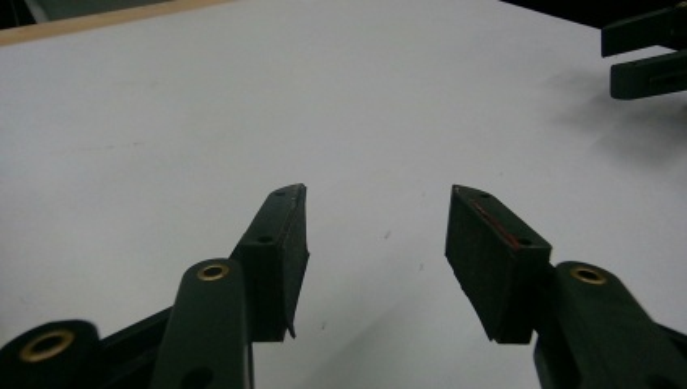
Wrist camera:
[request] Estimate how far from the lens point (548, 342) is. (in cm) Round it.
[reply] That's 7 cm.
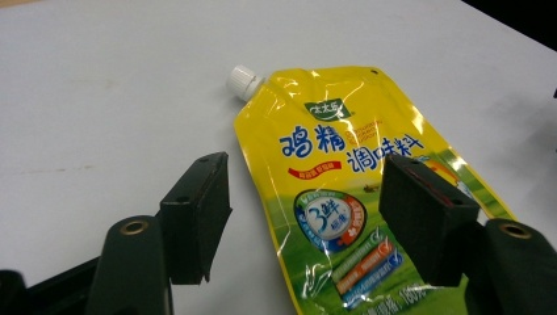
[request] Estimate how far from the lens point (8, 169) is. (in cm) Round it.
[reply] That's 16 cm.
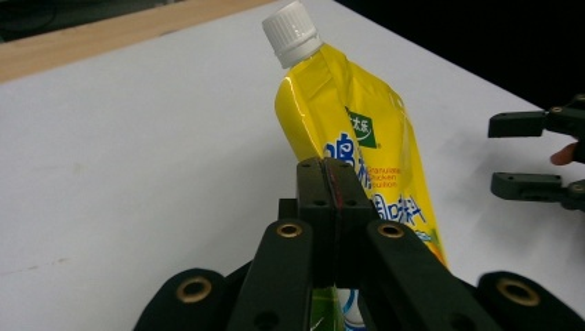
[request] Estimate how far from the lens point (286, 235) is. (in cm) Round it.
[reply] That's 7 cm.
